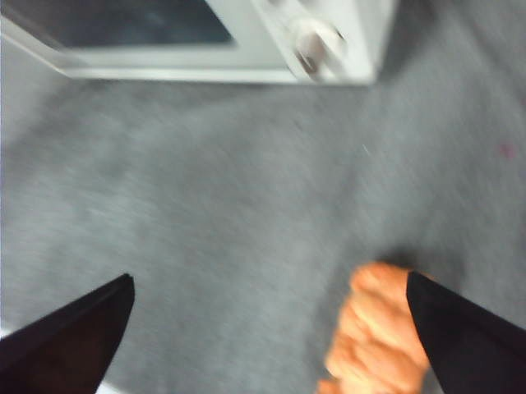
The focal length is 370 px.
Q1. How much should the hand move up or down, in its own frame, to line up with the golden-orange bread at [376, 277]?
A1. 5.9 cm down.

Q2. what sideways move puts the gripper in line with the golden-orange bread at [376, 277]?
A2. 6.6 cm to the right.

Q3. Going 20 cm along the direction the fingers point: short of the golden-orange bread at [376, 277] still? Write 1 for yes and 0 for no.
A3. 0

